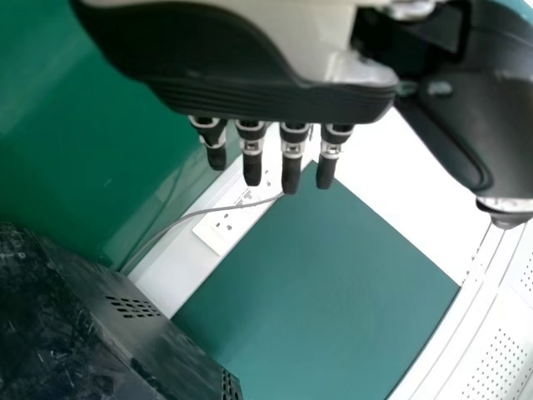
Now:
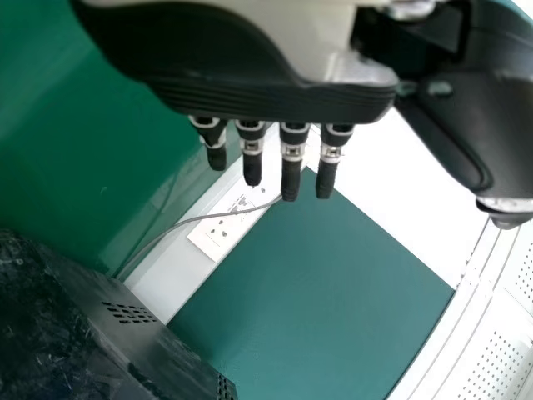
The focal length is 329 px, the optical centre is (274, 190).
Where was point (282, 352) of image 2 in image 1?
[287, 347]
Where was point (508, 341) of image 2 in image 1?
[512, 338]
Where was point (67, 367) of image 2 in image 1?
[69, 364]
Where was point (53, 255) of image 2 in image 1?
[56, 248]
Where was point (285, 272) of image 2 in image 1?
[290, 266]
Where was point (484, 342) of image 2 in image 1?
[488, 340]
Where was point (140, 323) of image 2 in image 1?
[144, 318]
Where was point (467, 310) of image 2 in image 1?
[472, 307]
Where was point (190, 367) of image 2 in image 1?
[194, 362]
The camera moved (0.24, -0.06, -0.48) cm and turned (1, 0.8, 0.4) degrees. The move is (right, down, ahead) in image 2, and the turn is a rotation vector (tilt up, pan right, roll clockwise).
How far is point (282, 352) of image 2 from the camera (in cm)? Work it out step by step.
Same point in image 1: (287, 347)
Lens distortion: too large to triangulate
Depth ~ 50.7 cm
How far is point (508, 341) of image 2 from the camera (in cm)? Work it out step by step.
Same point in image 1: (512, 338)
Lens distortion: too large to triangulate
Depth ~ 56.9 cm
